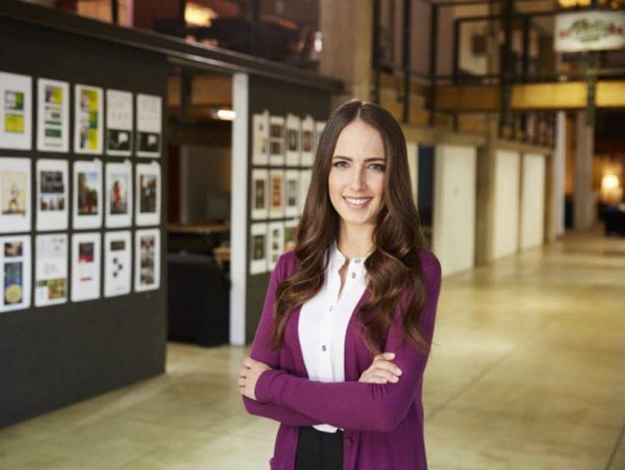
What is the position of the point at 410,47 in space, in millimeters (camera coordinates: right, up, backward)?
(1570, 3013, -14180)

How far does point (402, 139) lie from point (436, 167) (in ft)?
42.5

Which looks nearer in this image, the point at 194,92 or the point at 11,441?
the point at 11,441

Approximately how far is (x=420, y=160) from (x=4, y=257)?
9.24 metres

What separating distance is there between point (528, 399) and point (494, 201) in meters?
10.5

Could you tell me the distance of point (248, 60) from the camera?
27.5ft

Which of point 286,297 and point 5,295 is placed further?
point 5,295

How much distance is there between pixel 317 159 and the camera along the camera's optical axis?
2.17 metres

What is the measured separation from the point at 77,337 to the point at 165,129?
2.00m

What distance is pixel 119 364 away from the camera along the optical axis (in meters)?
6.97

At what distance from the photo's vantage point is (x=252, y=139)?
8758 millimetres

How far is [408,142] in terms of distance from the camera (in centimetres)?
1317

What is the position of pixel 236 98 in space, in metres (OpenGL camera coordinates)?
(-0.74, 1.33, -8.64)

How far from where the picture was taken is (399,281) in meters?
2.08

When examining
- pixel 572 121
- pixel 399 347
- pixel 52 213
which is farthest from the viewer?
pixel 572 121

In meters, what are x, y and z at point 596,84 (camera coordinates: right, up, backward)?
(3.67, 1.95, -11.45)

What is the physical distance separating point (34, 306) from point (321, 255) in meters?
4.39

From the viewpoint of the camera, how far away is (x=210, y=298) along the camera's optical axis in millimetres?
8750

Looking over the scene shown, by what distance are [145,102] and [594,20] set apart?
6.12 metres

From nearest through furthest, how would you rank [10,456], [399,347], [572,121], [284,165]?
[399,347] → [10,456] → [284,165] → [572,121]

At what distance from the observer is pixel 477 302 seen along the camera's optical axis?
12.1 metres

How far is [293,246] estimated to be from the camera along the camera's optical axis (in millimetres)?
2285

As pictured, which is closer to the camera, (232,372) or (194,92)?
(232,372)
